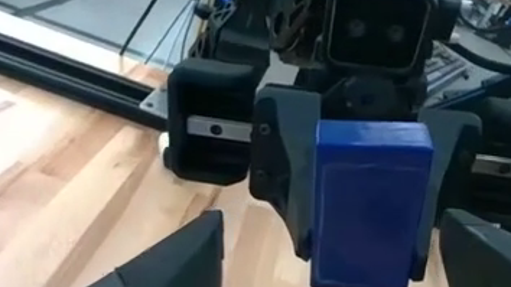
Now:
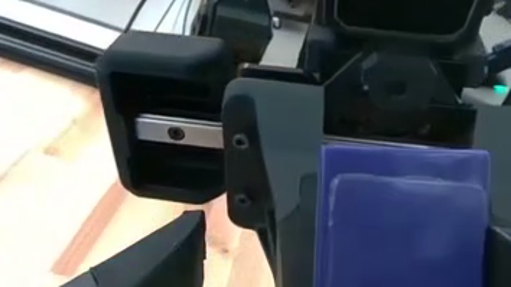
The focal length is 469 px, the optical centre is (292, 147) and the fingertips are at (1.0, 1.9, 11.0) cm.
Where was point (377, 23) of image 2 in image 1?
[356, 60]
